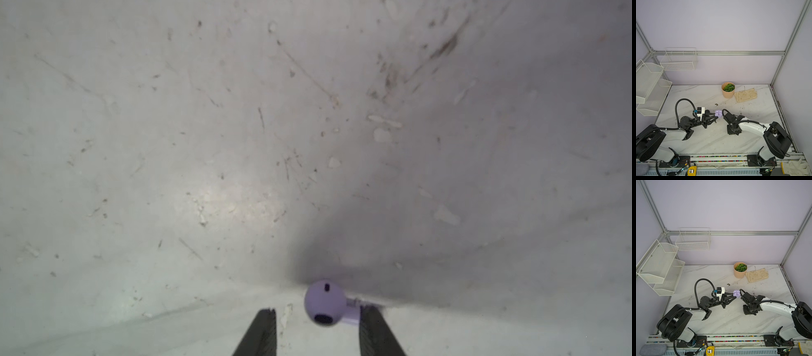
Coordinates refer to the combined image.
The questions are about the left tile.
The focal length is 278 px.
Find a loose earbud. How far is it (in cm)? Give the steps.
Position in the image: (322, 297)
Endpoints: (327, 326), (337, 285)
Span in pixels = sqrt((337 - 327)^2 + (326 - 285)^2) = 42 px
True span ≈ 1.5 cm
Distance from the camera = focal length * true span / span in pixels = 278 * 1.5 / 42 = 9.9 cm
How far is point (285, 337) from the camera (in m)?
0.12
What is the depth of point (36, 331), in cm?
13.7
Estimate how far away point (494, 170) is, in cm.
9.2
